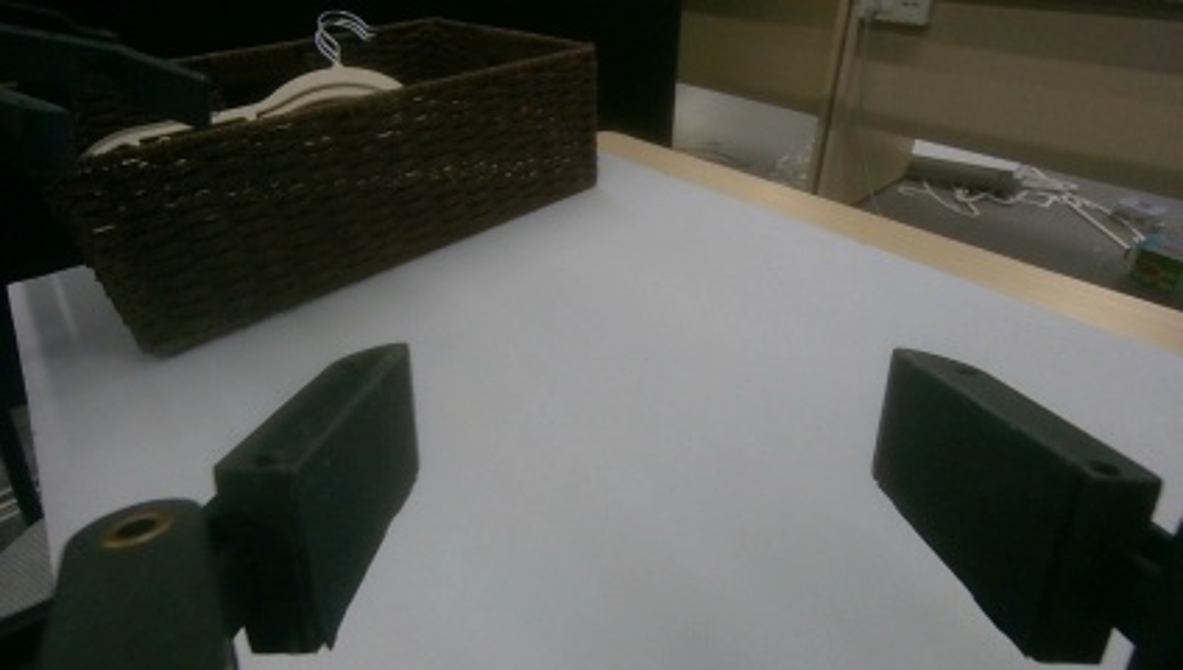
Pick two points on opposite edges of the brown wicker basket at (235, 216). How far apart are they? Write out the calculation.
True size ≈ 36.8 cm
Edges: (93, 264), (593, 64)
Apparent size = √((593 - 93)² + (264 - 64)²) = 539 px
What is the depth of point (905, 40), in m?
1.492
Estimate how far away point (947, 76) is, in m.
1.464
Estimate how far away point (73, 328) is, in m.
0.400
